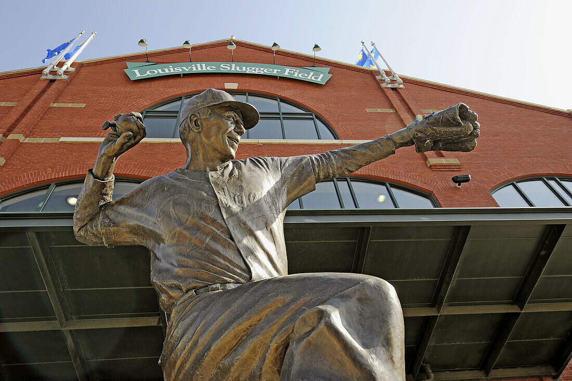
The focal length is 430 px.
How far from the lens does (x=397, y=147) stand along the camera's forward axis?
2.94 meters

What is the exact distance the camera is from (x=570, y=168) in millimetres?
10336

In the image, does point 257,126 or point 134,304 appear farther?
point 257,126

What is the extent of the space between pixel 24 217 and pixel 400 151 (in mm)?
7960

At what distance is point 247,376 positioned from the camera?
1778mm

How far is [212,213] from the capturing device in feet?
7.61

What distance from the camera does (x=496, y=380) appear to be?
6730 millimetres

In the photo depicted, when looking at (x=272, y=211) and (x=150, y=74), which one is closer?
(x=272, y=211)

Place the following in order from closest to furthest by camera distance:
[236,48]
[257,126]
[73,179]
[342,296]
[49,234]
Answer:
1. [342,296]
2. [49,234]
3. [73,179]
4. [257,126]
5. [236,48]

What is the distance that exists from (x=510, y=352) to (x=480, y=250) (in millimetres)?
2089

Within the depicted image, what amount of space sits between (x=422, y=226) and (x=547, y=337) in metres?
3.11

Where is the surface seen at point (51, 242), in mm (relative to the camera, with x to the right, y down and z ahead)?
(-2776, 619, 5141)

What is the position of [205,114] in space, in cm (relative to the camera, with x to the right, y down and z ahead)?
(-52, -49, 278)

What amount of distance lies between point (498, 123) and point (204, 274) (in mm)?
11475

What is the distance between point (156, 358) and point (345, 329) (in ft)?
17.8

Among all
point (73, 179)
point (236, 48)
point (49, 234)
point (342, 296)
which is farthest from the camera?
point (236, 48)

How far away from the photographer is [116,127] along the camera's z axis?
8.38 ft

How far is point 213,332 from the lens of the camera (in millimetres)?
1842

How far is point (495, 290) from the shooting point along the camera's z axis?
609 centimetres

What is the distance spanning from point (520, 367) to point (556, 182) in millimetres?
5157

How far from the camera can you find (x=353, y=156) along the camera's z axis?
2.90 m

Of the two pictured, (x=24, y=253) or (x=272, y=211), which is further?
(x=24, y=253)

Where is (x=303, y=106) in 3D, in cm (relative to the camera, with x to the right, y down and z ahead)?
(49, -234, 1216)
